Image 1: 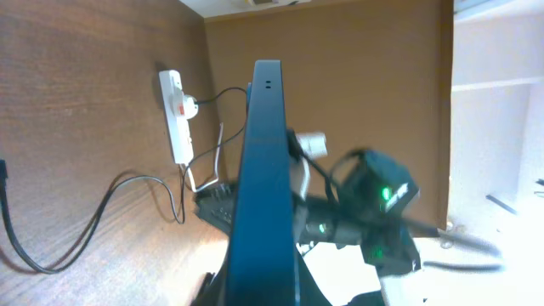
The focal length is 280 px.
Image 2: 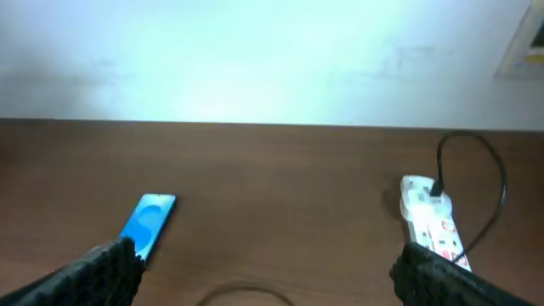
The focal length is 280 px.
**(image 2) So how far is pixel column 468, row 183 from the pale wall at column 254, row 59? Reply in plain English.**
The estimated distance from the pale wall at column 254, row 59 to pixel column 468, row 183 is 49.0 cm.

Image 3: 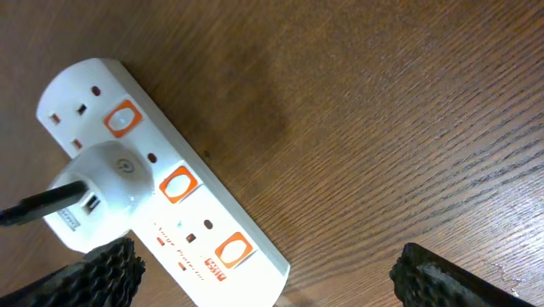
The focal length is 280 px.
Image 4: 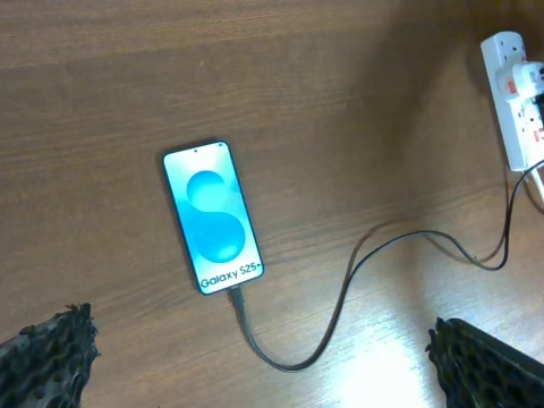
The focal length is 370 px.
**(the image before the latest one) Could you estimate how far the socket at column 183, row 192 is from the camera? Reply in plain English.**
The scene depth at the socket at column 183, row 192 is 18.1 cm.

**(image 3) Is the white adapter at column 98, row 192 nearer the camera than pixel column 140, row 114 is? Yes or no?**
Yes

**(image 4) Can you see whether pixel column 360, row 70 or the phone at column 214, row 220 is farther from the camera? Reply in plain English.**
Comparing pixel column 360, row 70 with the phone at column 214, row 220, the object at greater depth is pixel column 360, row 70.

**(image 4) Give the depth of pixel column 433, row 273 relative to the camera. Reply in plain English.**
Along the camera's viewing axis, pixel column 433, row 273 is 49.8 cm out.

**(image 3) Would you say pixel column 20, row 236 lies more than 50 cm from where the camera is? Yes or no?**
No

